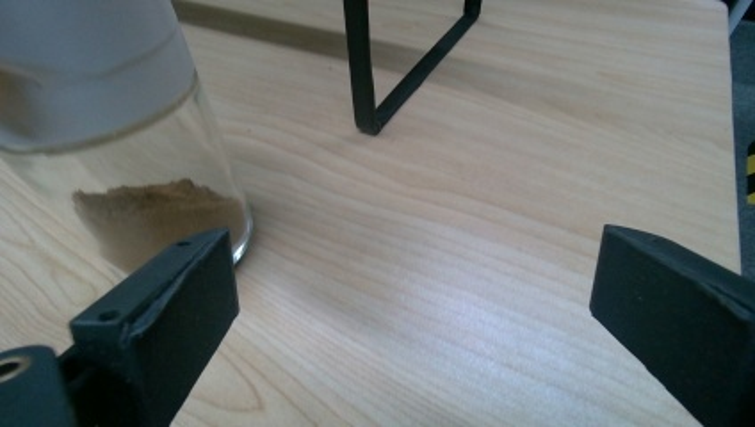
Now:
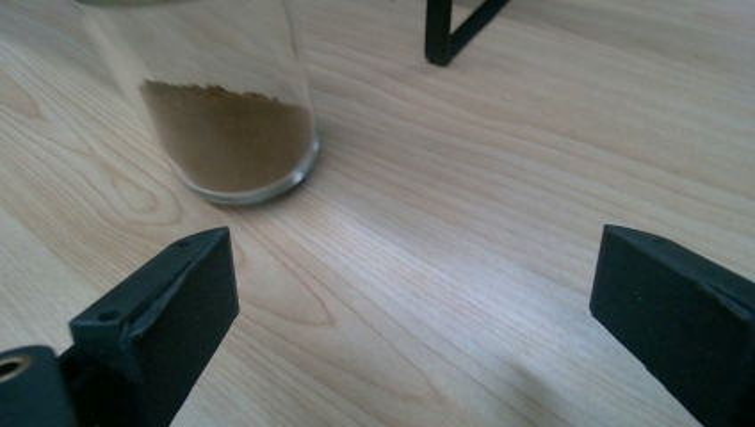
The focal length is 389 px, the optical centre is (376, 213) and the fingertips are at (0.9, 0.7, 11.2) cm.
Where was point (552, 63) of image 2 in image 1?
[474, 126]
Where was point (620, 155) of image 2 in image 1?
[529, 217]
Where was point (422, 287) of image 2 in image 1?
[345, 363]
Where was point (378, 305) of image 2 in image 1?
[304, 385]
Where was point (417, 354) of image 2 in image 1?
out of view
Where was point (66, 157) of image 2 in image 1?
[5, 250]
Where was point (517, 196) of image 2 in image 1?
[434, 265]
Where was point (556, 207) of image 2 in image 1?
[470, 273]
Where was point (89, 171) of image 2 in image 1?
[29, 264]
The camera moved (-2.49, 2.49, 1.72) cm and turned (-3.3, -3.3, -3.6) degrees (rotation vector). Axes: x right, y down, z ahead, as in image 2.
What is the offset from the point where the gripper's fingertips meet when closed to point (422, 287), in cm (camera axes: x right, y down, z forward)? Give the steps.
Match in image 1: (345, 363)
Lens distortion: small
With the camera's turn undone = (345, 363) rotated by (3.3, 3.3, 3.6) degrees = (359, 336)
Disparity in x = 359 - 422 = -63 px
Pixels from centre = 359 - 376 = -17 px
Depth = (focal length × move right - pixels from centre × move ahead) / disparity = (389 × (-2.49) - (-17) × 1.72) / (-63) = (-968.61 - (-29.24)) / (-63) = -939.37 / (-63) = 14.9 cm
Right of the camera = (x - centre x) × depth / focal length = (422 - 376) × 14.9 / 389 = 1.8 cm
Down from the camera = (y - centre y) × depth / focal length = (287 - 213) × 14.9 / 389 = 2.8 cm
Offset = (right, down, depth) - fingertips = (1.8, 2.8, 14.9) - (0.9, 0.7, 11.2) = (0.9, 2.1, 3.7) cm
Between the fingers? no
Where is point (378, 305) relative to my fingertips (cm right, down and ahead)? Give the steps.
Match in image 1: (304, 385)
Lens distortion: small
With the camera's turn undone = (304, 385) rotated by (3.3, 3.3, 3.6) degrees = (319, 353)
Disparity in x = 319 - 378 = -59 px
Pixels from centre = 319 - 376 = -57 px
Depth = (focal length × move right - pixels from centre × move ahead) / disparity = (389 × (-2.49) - (-57) × 1.72) / (-59) = (-968.61 - (-98.04)) / (-59) = -870.57 / (-59) = 14.8 cm
Right of the camera = (x - centre x) × depth / focal length = (378 - 376) × 14.8 / 389 = 0.1 cm
Down from the camera = (y - centre y) × depth / focal length = (305 - 213) × 14.8 / 389 = 3.5 cm
Offset = (right, down, depth) - fingertips = (0.1, 3.5, 14.8) - (0.9, 0.7, 11.2) = (-0.8, 2.8, 3.6) cm
Between the fingers? no
